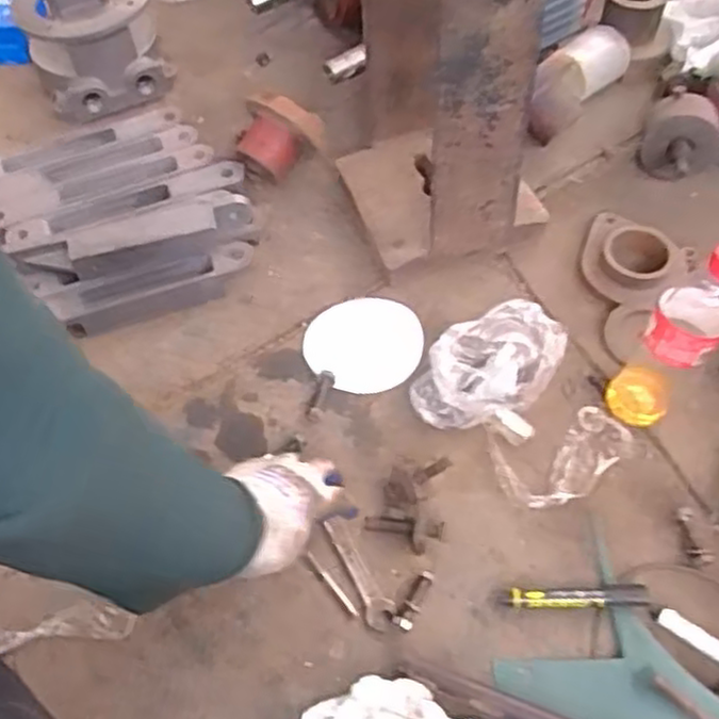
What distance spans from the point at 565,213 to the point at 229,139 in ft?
1.527

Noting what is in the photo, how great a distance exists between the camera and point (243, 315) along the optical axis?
2.985ft

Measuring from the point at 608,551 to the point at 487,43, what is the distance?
1.575 ft

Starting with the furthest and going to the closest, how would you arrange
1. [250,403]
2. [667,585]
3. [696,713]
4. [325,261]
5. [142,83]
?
[142,83] > [325,261] > [250,403] > [667,585] > [696,713]

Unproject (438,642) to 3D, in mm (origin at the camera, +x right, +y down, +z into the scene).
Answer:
(71, 257, 710)

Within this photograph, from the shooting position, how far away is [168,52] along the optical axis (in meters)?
1.164

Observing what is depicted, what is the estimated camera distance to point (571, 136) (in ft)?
3.438

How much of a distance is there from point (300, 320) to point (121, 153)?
0.349m

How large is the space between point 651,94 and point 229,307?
0.657 meters

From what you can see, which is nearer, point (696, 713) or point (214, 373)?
point (696, 713)

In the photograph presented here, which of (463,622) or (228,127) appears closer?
(463,622)

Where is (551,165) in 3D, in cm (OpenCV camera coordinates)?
(25.0, -25.4, 103.4)

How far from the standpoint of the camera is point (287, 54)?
1.194 metres

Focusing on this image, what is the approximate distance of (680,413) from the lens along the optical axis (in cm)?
82.0

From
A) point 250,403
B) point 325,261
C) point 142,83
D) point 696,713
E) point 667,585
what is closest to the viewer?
point 696,713

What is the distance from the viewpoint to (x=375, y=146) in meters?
0.999

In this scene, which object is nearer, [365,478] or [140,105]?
[365,478]

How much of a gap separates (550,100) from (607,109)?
118mm

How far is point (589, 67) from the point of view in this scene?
41.66 inches

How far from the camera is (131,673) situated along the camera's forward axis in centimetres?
68.9

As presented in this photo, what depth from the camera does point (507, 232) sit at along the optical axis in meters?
0.926

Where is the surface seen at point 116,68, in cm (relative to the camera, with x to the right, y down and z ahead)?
(-33.5, -40.1, 106.0)

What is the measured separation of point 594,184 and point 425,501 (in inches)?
20.13
